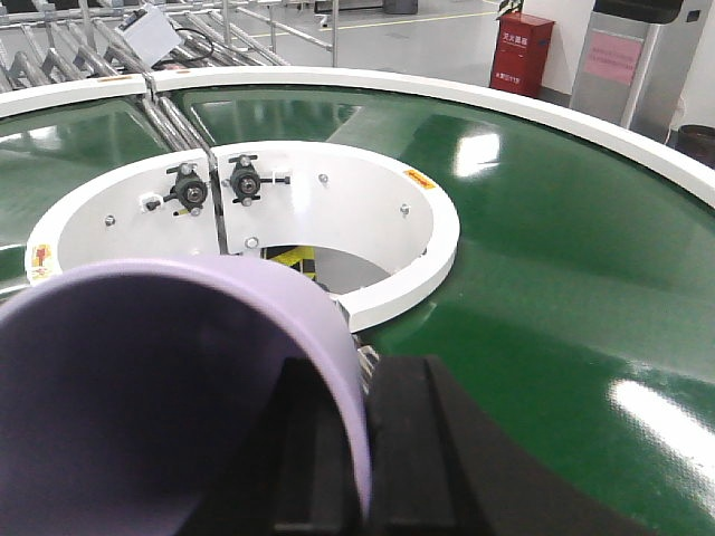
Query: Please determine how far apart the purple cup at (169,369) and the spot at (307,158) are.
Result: 963 mm
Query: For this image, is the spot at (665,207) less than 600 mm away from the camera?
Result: No
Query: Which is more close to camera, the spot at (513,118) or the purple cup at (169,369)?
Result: The purple cup at (169,369)
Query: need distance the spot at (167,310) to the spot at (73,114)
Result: 1353 mm
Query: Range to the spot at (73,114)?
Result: 1314 mm
